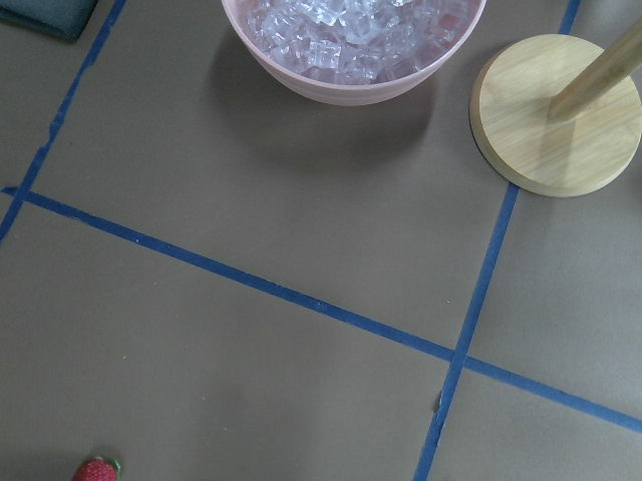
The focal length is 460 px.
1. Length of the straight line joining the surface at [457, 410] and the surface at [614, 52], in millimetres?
They're about 286 mm apart.
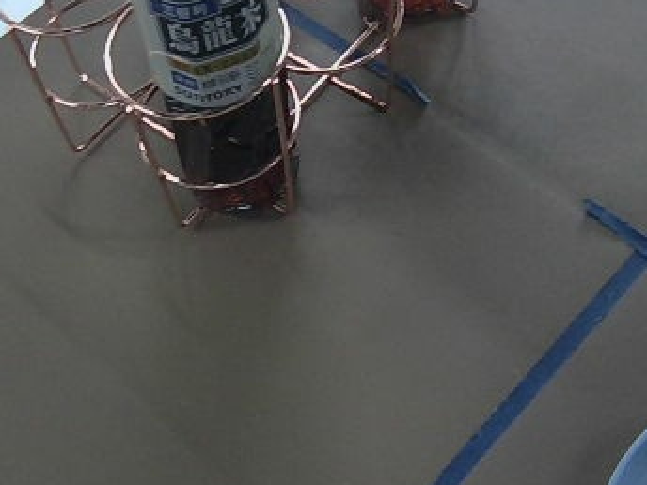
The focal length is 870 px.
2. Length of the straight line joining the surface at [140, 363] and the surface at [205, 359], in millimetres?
They're about 35 mm apart.
